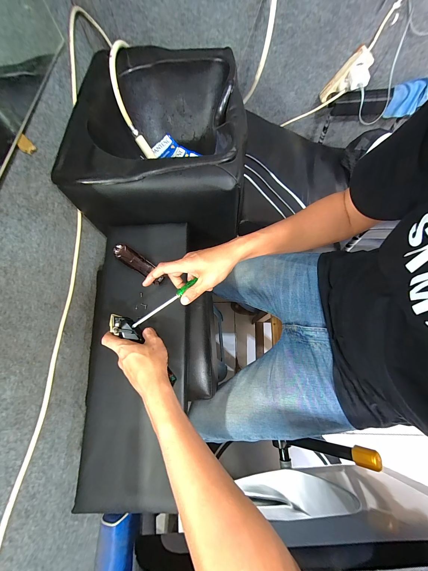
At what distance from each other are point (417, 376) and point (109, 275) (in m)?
0.573

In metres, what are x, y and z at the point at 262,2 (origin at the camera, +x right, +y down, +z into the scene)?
(0.133, -0.774, 0.585)

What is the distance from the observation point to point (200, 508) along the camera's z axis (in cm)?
21.6

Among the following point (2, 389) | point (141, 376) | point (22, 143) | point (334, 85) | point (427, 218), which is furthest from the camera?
point (334, 85)

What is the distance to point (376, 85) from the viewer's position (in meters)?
0.748

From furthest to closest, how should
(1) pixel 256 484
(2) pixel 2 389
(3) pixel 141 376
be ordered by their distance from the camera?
(1) pixel 256 484
(2) pixel 2 389
(3) pixel 141 376

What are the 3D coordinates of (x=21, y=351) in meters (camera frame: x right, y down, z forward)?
(-0.353, 0.122, 0.391)

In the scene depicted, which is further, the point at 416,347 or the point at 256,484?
the point at 256,484

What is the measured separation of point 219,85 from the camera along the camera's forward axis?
628 millimetres

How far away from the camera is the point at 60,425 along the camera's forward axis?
477mm

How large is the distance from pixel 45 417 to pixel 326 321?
62.1cm

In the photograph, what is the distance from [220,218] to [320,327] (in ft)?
1.142

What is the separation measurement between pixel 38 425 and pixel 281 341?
0.545m

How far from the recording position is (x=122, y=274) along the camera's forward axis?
20.19 inches

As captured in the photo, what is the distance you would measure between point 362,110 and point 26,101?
3.620ft

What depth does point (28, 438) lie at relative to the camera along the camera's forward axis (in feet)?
1.312

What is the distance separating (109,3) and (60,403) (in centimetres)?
105.7

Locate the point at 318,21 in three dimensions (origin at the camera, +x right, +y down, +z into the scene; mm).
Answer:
(303, -766, 619)

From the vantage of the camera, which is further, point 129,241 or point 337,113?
point 337,113

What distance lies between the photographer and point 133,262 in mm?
519

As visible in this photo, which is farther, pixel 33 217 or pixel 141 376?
pixel 33 217

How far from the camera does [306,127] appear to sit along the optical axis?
89.6cm

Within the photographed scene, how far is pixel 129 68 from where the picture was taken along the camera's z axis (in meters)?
0.575
